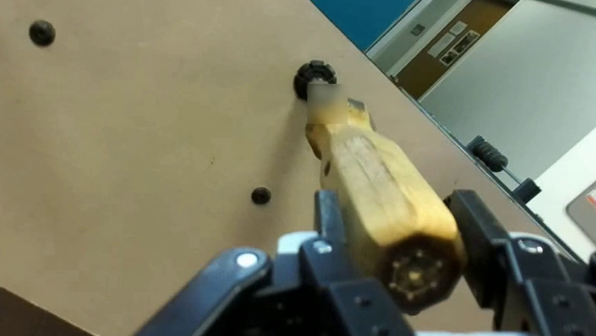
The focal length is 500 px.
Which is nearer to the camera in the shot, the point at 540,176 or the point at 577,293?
the point at 577,293

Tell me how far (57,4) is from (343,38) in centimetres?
16.2

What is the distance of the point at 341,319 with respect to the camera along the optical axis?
0.300 ft

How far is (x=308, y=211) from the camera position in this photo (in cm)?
35.2

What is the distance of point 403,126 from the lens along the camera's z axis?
333 millimetres

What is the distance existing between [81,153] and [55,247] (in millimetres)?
73

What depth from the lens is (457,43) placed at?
371.6 cm

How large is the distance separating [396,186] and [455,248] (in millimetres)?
27

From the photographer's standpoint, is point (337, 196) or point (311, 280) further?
point (337, 196)

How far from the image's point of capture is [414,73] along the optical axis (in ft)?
12.78

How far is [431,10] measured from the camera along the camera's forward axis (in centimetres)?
416.3

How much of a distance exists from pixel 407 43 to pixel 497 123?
1430 mm

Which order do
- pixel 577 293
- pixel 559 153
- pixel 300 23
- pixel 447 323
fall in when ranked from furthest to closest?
pixel 559 153 > pixel 447 323 > pixel 300 23 > pixel 577 293

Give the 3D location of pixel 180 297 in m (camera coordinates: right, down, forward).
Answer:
(-0.025, 0.027, 0.106)

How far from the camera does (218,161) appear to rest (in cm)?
32.9

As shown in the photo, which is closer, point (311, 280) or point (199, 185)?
point (311, 280)

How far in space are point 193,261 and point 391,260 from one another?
0.24m

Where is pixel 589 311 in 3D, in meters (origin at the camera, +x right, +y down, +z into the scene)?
(0.054, 0.027, 0.094)

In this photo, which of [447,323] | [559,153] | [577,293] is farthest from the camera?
[559,153]

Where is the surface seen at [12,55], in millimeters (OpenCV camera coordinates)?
(-160, -63, 284)

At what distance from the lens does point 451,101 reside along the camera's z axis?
3.38 meters

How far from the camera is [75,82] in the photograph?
296mm

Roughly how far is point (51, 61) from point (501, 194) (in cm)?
31.0
